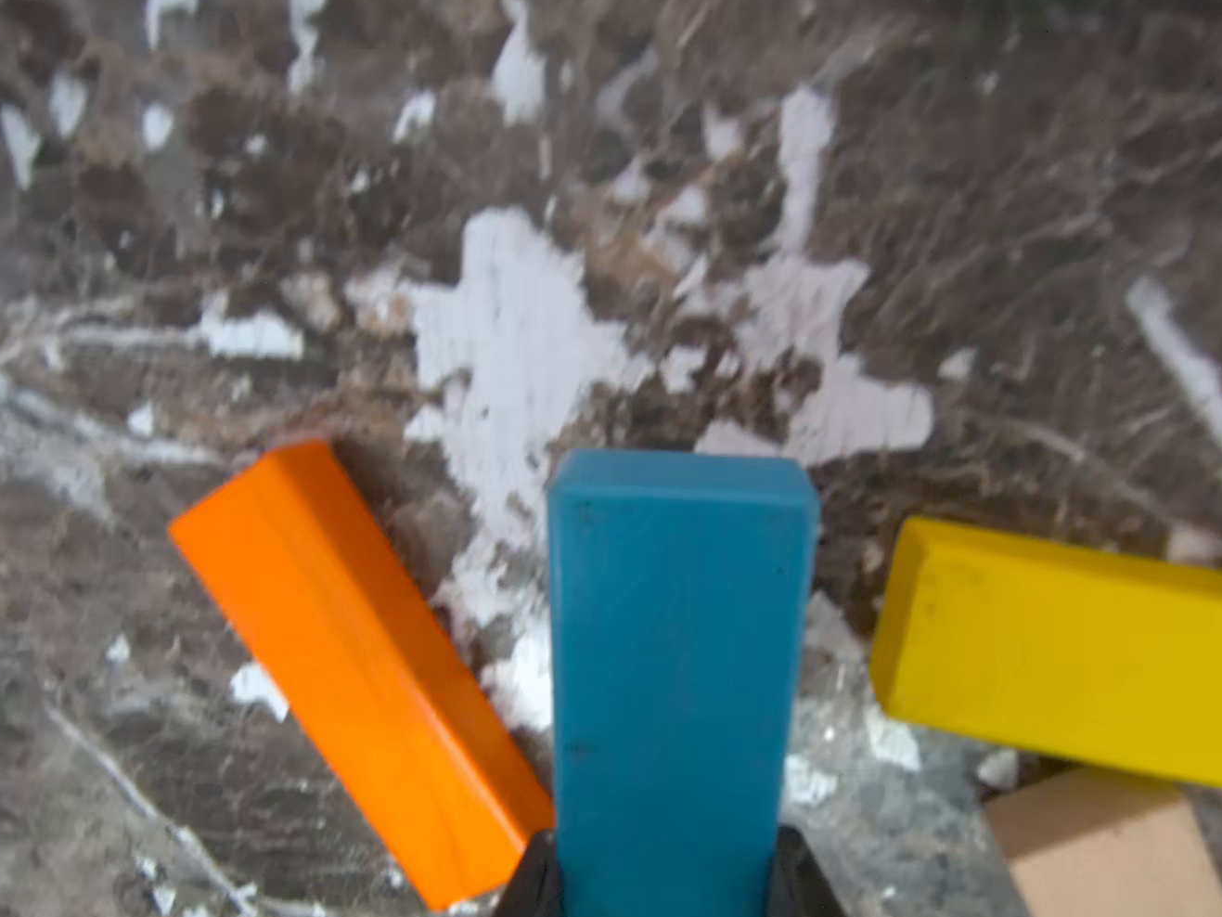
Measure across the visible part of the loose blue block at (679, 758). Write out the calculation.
Real size ≈ 2.7 cm
Edge pixels: (554, 755), (785, 761)
Size in the image = √((785 - 554)² + (761 - 755)²) = 231 px
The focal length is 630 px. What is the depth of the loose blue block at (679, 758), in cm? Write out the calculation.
Depth = focal length · real size / size in the image = 630 · 2.7 / 231 = 7.4 cm
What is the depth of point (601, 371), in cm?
11.0
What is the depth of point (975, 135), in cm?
9.2
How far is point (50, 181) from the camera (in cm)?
11.4
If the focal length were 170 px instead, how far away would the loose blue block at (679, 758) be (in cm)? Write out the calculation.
Depth = focal length · real size / size in the image = 170 · 2.7 / 231 = 2.0 cm
